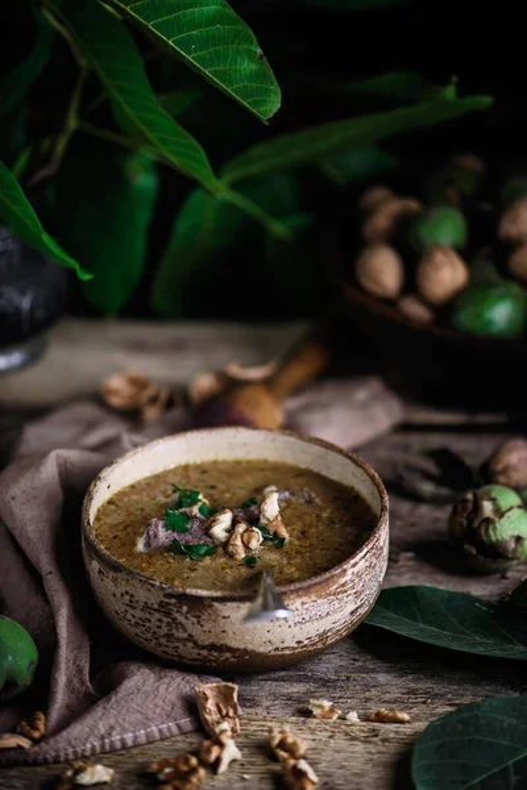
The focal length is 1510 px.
the cracked walnut shell at pixel (219,707)-the wooden spoon at pixel (268,391) closer to camera: cracked walnut shell
the surface at (314,456) camera depth (centimeters): 84.0
the ceramic bowl at pixel (218,610) z distance from camera (centimeters): 71.7
the walnut at pixel (135,394) / the surface at (254,303) distance (centimeters): 27.4
the walnut at pixel (135,394) z-depth (centimeters): 102.2
the ceramic bowl at pixel (218,610) distance from the surface at (298,494) (centimeters): 11.8
